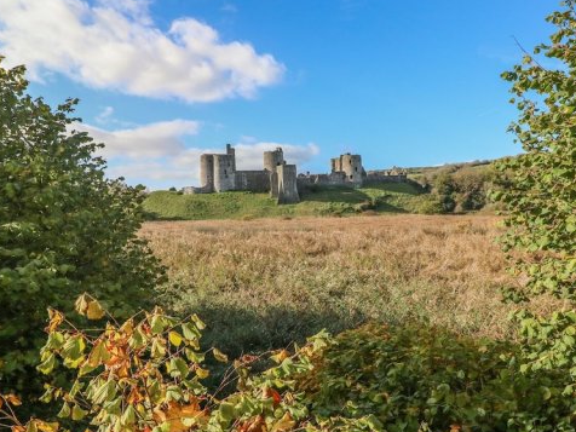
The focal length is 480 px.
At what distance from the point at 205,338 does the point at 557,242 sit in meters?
8.16

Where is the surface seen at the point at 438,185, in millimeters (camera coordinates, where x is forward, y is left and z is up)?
(63628, -20340, 4069)

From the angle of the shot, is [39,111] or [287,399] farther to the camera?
[39,111]

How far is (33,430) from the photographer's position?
254cm

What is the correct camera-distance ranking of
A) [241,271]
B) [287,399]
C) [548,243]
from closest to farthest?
1. [287,399]
2. [548,243]
3. [241,271]

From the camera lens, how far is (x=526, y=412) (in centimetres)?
535

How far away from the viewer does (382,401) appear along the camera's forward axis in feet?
19.2

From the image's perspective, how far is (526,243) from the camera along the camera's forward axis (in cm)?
507

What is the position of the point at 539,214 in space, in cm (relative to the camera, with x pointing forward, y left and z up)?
(502, -272, 1)

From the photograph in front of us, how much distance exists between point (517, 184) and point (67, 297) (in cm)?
647

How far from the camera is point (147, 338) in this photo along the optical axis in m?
2.58

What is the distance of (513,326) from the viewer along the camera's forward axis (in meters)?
10.2

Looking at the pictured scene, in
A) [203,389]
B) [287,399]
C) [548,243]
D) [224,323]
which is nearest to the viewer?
[203,389]

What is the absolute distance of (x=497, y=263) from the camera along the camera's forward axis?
16537 mm

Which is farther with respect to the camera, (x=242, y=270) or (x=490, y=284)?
(x=242, y=270)

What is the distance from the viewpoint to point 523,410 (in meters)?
5.56

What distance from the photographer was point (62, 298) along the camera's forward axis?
7093 millimetres

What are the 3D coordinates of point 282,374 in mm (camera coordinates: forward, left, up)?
(3083, 33, -1020)

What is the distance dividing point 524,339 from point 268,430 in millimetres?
4428

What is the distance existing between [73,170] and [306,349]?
21.7 ft

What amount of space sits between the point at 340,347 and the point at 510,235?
364 cm

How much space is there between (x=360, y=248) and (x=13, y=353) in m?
16.3

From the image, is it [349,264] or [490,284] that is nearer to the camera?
[490,284]
